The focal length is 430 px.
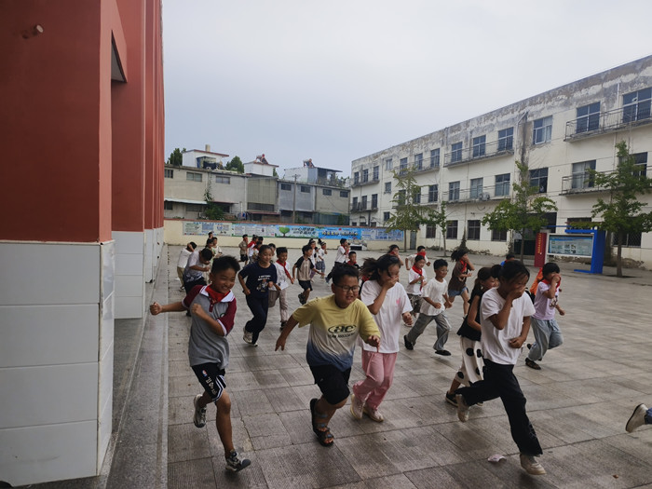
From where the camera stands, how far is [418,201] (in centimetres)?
4284

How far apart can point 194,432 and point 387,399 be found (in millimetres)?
2011

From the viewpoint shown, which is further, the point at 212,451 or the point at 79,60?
the point at 212,451

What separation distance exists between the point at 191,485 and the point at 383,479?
52.6 inches

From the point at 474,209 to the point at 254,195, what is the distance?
21.5 metres

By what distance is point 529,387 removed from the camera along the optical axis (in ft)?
16.9

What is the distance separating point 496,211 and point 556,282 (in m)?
22.0

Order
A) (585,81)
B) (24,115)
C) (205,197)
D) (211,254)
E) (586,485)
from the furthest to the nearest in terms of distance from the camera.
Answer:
(205,197), (585,81), (211,254), (586,485), (24,115)

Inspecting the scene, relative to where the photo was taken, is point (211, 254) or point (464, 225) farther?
point (464, 225)

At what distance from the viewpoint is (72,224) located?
105 inches

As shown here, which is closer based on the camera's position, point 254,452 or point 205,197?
point 254,452

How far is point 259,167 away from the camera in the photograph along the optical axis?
52.3m

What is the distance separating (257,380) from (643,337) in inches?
293

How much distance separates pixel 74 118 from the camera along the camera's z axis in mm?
2658

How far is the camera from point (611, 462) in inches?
136

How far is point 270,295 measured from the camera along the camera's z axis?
6977 mm

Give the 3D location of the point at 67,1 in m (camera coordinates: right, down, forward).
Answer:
(-1.59, -1.50, 2.63)

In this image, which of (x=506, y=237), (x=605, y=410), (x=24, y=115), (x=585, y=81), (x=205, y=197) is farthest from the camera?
(x=205, y=197)

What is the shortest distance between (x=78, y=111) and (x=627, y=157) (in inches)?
942

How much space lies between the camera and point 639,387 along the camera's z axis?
529 cm

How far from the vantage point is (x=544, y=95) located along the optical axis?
29516mm

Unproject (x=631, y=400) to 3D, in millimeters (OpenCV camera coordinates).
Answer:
(3463, 1771, 4844)

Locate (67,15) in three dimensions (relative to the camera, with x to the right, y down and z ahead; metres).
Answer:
(-1.59, -1.41, 2.64)
